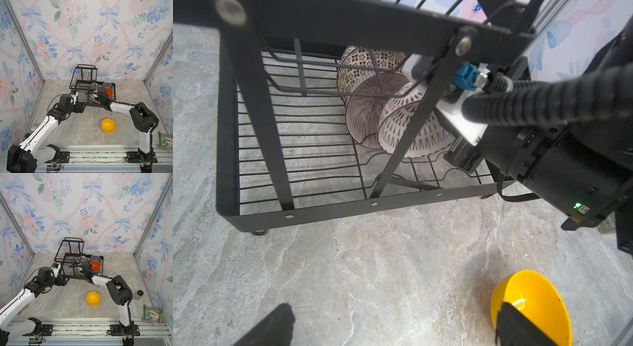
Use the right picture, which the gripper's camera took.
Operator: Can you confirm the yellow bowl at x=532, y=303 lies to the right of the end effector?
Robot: yes
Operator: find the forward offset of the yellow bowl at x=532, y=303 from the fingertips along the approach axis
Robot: About 14.9 centimetres, forward only.
